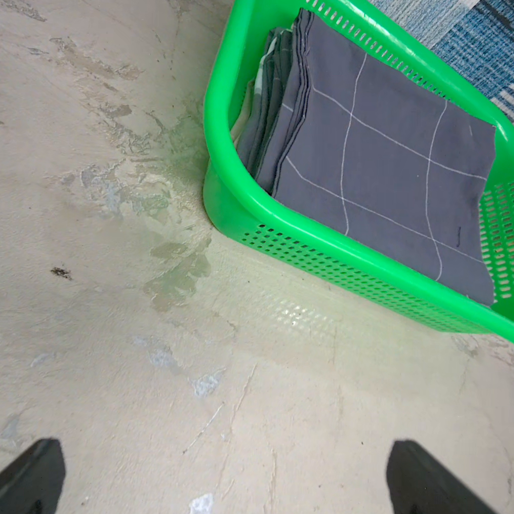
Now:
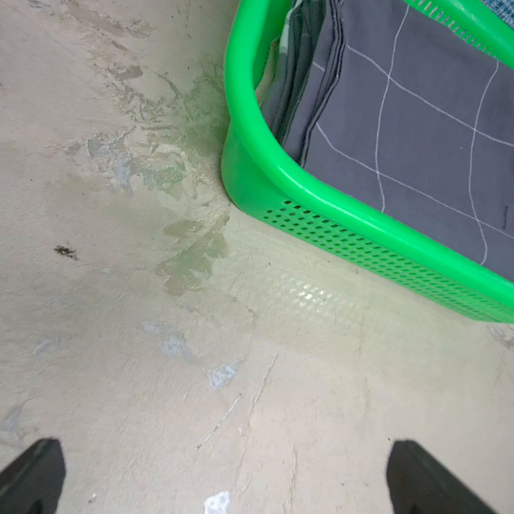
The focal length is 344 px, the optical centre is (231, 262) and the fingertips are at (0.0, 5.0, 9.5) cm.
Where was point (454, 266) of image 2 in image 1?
[410, 282]
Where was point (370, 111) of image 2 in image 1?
[335, 145]
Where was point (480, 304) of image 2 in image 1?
[440, 315]
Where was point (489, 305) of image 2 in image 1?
[447, 316]
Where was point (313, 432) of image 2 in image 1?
[290, 437]
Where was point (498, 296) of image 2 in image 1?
[453, 308]
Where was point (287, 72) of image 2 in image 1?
[261, 110]
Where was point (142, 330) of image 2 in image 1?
[131, 343]
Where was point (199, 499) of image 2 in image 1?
[184, 501]
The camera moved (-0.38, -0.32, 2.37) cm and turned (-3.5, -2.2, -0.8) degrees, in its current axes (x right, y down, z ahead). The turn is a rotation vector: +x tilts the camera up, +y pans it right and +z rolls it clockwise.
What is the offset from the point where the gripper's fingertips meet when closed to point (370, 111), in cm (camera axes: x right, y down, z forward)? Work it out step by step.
Same point in image 1: (335, 145)
Lens distortion: small
Without the rotation = (335, 145) rotated by (3.5, 2.2, 0.8) degrees = (354, 121)
Parallax in x = 354 - 370 = -16 px
Pixels from centre = 354 - 231 = 123 px
Depth = (focal length * move right - pixels from centre * move ahead) / parallax = (344 * (-0.38) - 123 * 2.37) / (-16) = (-130.72 - 291.51) / (-16) = -422.23 / (-16) = 26.4 cm
Right of the camera ~ 10.7 cm
Down from the camera ~ -10.9 cm
Offset = (right, down, depth) - fingertips = (10.7, -10.9, 26.4) - (0.0, 5.0, 9.5) = (10.7, -15.9, 16.9) cm
Between the fingers? no
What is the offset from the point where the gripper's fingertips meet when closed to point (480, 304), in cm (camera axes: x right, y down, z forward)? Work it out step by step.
Same point in image 1: (440, 315)
Lens distortion: small
Without the rotation = (440, 315) rotated by (3.5, 2.2, 0.8) degrees = (456, 298)
Parallax in x = 456 - 480 = -24 px
Pixels from centre = 456 - 231 = 225 px
Depth = (focal length * move right - pixels from centre * move ahead) / parallax = (344 * (-0.38) - 225 * 2.37) / (-24) = (-130.72 - 533.25) / (-24) = -663.97 / (-24) = 27.7 cm
Right of the camera ~ 20.1 cm
Down from the camera ~ 3.2 cm
Offset = (right, down, depth) - fingertips = (20.1, 3.2, 27.7) - (0.0, 5.0, 9.5) = (20.1, -1.8, 18.2) cm
Between the fingers? no
